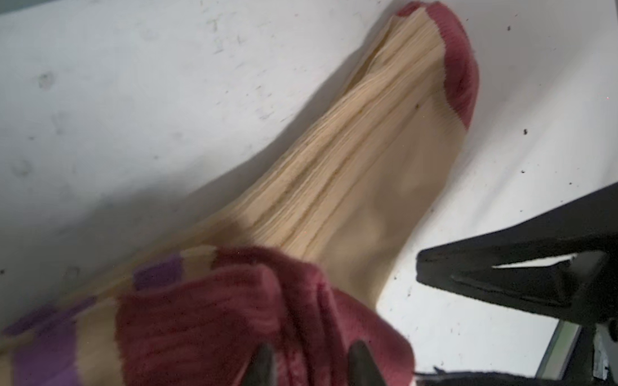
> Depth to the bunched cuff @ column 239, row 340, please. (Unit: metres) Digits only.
0.098
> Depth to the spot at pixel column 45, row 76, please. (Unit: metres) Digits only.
0.091
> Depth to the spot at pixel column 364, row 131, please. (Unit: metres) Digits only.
0.155
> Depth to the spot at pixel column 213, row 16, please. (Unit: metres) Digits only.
0.115
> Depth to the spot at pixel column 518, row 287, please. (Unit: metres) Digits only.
0.155
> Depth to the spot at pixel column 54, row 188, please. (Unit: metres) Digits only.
0.096
